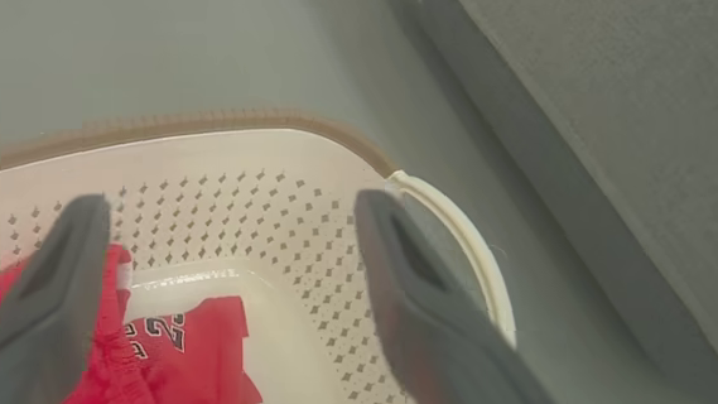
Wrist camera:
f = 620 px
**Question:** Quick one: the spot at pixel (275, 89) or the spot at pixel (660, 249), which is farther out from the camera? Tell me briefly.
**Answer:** The spot at pixel (275, 89) is the more distant one.

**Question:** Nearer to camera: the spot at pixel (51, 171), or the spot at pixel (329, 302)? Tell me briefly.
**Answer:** The spot at pixel (51, 171) is closer.

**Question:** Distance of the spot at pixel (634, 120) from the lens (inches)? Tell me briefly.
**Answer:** I'd estimate 17.5 inches.

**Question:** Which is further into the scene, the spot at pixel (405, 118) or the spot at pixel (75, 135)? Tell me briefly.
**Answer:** The spot at pixel (405, 118), by depth.

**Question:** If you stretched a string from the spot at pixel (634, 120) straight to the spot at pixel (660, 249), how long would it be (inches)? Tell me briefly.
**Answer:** The distance is about 3.5 inches.

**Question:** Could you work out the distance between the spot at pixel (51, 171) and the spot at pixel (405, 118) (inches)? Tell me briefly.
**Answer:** It's about 15.3 inches.

